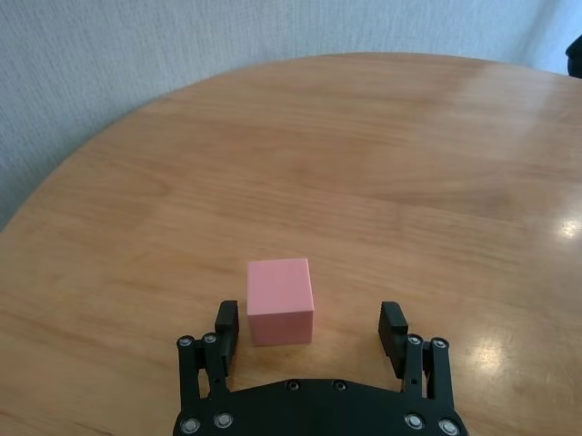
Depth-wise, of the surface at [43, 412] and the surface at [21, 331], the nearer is the surface at [43, 412].
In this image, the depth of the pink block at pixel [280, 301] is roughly 16 centimetres.
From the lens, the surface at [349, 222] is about 24 centimetres away.
